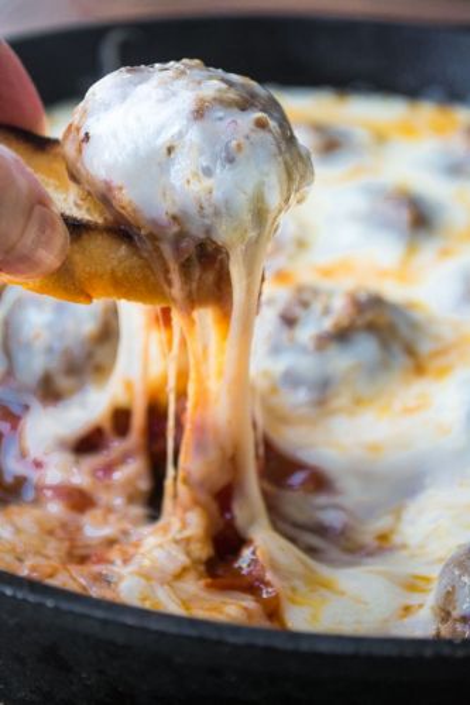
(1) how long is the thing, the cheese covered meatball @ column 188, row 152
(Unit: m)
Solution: about 0.043m
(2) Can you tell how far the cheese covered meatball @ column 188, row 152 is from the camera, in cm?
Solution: about 30.9cm
